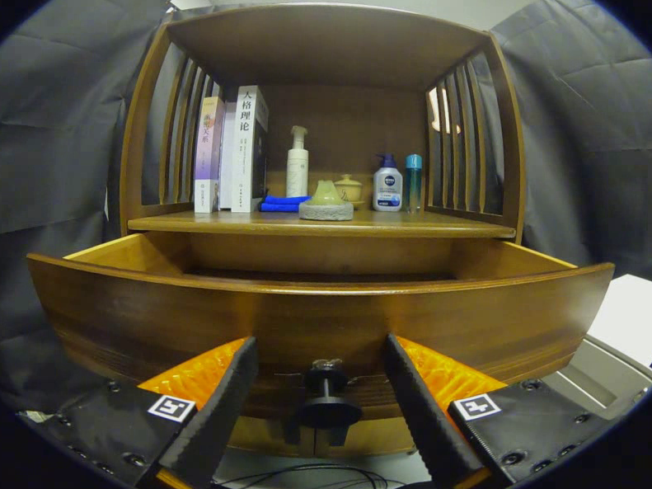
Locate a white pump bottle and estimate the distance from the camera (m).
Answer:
[297,162], 0.517 m

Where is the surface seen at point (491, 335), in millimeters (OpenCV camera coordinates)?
(113, 72, 150)

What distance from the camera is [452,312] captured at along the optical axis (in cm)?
14.4

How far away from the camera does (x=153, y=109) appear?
0.702m

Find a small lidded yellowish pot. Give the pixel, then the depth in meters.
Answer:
(349, 189), 0.541 meters

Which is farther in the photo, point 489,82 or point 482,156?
point 489,82

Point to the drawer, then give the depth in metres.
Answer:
(318, 314), 0.141 metres

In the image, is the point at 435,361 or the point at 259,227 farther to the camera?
the point at 259,227

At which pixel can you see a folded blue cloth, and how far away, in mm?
(284, 201), 475 mm

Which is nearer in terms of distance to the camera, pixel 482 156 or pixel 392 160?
pixel 482 156

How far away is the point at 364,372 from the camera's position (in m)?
0.149

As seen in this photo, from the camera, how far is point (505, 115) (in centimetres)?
29.1

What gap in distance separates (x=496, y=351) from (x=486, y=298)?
5.7cm

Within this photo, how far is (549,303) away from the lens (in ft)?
0.490

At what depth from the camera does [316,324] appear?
142 mm

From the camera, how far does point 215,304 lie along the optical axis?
0.452ft

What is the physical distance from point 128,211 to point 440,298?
375 mm

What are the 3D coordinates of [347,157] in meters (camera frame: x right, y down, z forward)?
(0.052, -0.241, 0.618)

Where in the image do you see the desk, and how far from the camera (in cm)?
(450, 226), 32.8 cm

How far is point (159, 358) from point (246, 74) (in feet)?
2.140

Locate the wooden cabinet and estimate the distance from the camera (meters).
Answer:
(323,51), 0.401 meters

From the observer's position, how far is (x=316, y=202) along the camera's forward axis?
0.348 m

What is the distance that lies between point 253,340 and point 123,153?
1.104 feet
